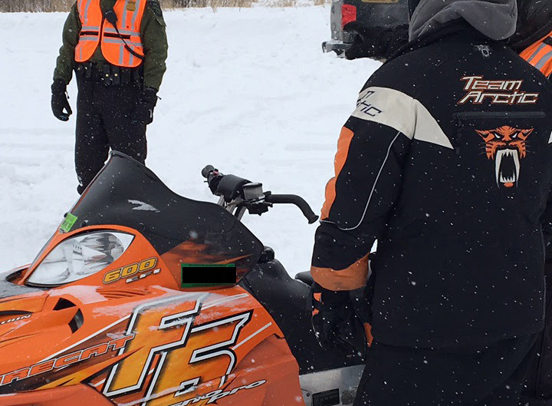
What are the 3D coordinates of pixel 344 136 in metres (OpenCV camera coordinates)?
(0.16, -0.16, 2.23)

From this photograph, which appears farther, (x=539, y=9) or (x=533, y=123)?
(x=539, y=9)

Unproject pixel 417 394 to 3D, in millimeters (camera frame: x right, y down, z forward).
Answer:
(346, 468, 2234)

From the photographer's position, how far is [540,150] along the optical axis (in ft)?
7.49

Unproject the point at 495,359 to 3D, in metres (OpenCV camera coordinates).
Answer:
(0.54, 0.39, 2.28)

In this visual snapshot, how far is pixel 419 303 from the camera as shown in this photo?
220cm

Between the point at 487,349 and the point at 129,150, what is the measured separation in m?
3.88

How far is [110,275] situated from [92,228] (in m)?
0.17

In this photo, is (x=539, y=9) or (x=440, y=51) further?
(x=539, y=9)

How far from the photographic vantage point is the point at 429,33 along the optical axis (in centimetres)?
227

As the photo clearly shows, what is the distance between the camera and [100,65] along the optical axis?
5651 millimetres

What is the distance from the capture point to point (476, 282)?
7.19 feet

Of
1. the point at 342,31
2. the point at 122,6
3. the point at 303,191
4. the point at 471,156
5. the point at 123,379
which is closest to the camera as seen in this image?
the point at 471,156

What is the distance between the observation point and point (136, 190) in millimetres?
2915

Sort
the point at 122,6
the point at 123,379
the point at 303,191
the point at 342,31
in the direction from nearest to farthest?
the point at 123,379, the point at 122,6, the point at 303,191, the point at 342,31

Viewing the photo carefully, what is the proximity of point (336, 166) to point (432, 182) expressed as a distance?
224 mm

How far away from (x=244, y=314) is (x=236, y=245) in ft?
0.73

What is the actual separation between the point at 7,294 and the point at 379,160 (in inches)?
49.9

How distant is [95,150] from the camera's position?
19.0 ft

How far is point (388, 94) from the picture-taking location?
2.17 metres

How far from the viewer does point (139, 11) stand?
570cm

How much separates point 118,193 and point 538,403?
58.3 inches

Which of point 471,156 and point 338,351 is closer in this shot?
point 471,156
